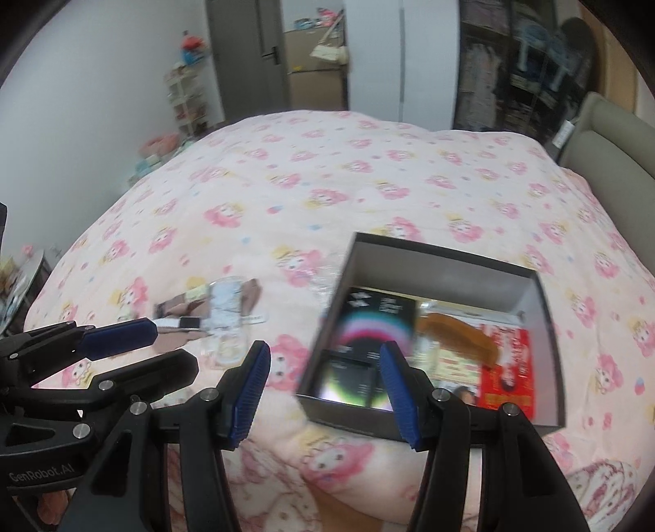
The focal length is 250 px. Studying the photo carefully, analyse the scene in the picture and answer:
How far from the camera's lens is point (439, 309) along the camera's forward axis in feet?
1.129

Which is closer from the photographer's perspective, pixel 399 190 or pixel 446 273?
pixel 446 273

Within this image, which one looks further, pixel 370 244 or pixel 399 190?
pixel 399 190

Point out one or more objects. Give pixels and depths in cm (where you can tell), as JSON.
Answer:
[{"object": "pink cartoon-print bedspread", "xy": [328, 184], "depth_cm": 61.5}, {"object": "orange comb", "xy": [459, 332], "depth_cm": 29.8}, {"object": "white-strapped watch", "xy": [184, 323], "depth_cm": 36.9}, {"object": "clear phone case", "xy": [229, 319]}, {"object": "dark open box", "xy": [549, 327]}, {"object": "red packet", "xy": [508, 368], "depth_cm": 25.6}]

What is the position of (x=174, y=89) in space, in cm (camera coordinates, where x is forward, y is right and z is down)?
(149.6, -136.0, -173.1)

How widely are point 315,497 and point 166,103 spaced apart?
271.1cm

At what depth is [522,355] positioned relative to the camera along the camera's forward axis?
0.263 metres

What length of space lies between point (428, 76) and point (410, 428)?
1935mm

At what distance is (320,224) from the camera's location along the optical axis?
1.672ft

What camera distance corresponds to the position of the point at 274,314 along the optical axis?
380 mm

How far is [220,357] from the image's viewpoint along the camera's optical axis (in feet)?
1.089

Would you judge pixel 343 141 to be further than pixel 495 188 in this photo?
Yes

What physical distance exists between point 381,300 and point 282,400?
19.0cm

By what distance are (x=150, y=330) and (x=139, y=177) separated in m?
2.087

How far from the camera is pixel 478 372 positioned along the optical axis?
10.35 inches

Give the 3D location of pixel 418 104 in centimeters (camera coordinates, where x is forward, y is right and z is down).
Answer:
(138.0, 66.9, -123.8)

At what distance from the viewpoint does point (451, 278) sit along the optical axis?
1.146 ft

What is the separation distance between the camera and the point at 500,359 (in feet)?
0.875
